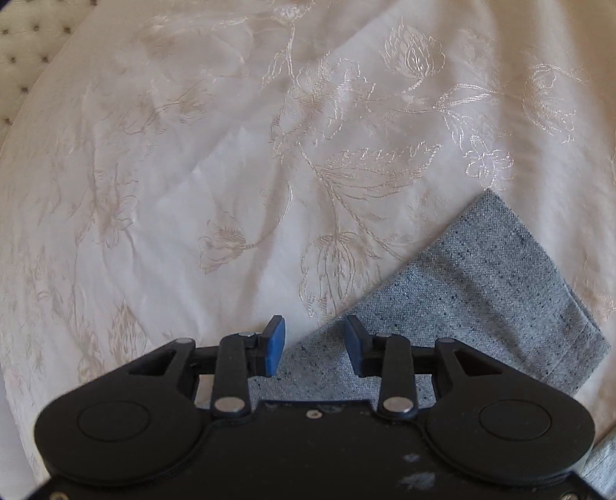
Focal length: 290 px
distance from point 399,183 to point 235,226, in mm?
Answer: 122
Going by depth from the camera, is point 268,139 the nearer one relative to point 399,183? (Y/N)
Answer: N
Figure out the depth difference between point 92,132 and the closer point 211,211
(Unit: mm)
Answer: 112
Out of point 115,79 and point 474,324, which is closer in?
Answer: point 474,324
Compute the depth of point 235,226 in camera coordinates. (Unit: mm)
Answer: 212
